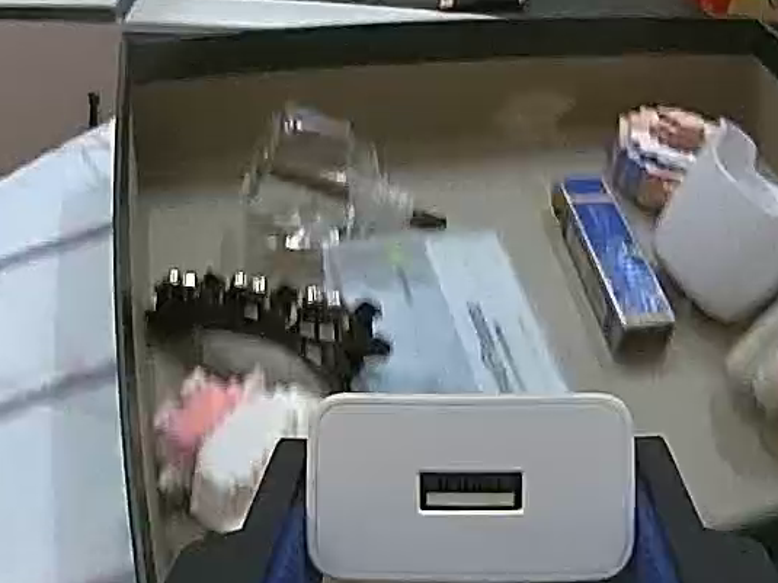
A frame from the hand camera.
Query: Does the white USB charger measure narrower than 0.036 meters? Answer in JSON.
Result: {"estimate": true}
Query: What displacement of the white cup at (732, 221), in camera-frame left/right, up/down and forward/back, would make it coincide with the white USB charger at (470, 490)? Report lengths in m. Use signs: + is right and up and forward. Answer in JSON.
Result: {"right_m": -0.087, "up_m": -0.032, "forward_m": -0.185}
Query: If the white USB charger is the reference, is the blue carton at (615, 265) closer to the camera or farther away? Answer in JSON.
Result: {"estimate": "farther"}
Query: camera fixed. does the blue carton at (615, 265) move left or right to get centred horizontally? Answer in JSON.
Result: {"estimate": "left"}
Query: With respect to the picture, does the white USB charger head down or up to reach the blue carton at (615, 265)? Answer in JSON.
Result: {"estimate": "up"}
